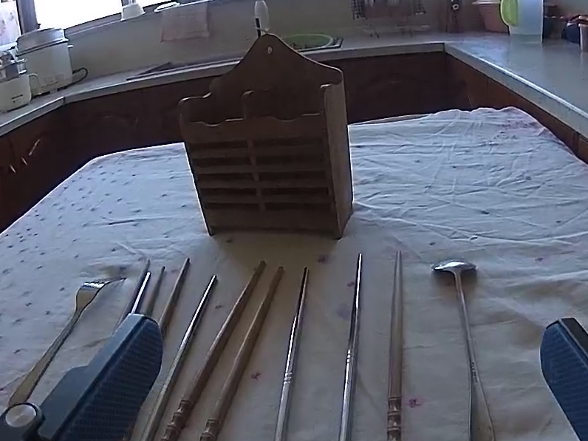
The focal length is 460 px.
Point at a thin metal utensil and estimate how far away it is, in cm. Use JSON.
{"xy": [292, 352], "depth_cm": 27.9}
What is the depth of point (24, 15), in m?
1.959
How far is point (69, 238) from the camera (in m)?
0.467
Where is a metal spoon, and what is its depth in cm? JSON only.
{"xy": [480, 419], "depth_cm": 21.4}
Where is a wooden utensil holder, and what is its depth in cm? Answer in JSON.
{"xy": [267, 145], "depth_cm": 40.0}
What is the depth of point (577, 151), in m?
0.577
